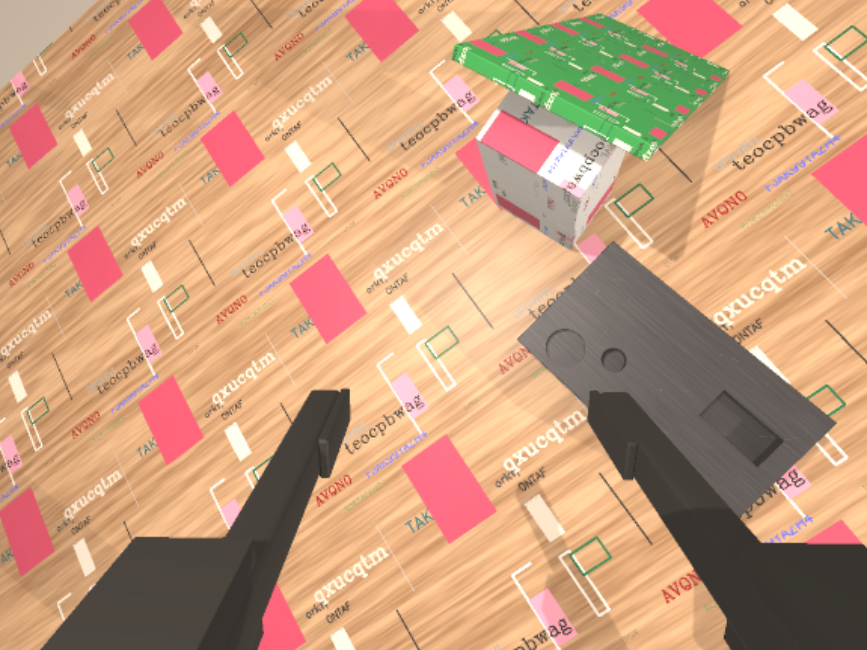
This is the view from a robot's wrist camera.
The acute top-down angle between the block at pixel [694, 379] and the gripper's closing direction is 45°.
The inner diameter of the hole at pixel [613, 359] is 1.6 centimetres.
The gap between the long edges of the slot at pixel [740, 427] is 2.2 centimetres.
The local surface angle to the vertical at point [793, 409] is 90°.
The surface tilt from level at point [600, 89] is 45°.
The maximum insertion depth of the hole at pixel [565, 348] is 0.6 centimetres.
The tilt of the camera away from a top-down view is 15°.
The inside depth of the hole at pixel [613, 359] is 1.1 centimetres.
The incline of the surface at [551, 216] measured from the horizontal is 90°.
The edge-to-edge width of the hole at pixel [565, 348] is 2.6 centimetres.
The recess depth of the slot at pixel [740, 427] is 1.0 centimetres.
